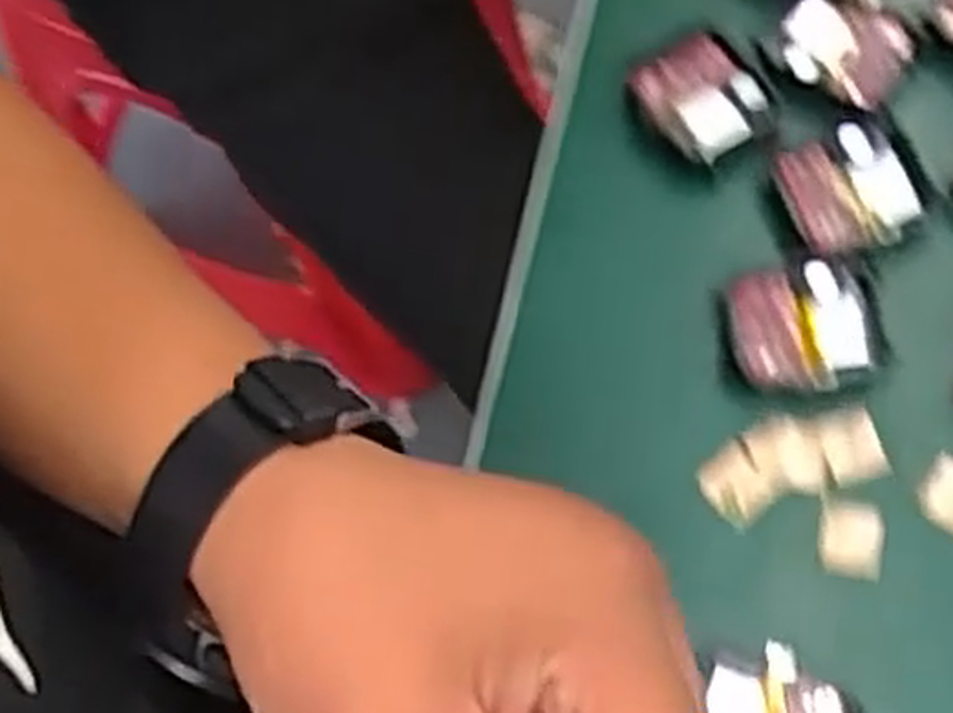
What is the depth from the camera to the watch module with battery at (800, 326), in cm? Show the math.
Edges: (722, 326), (878, 326)
Real size across the view ≈ 4.4 cm
Size in pixels = 878 - 722 = 156 px
Focal length ≈ 1310 px
Distance = focal length * real size / size in pixels = 1310 * 4.4 / 156 = 36.9 cm
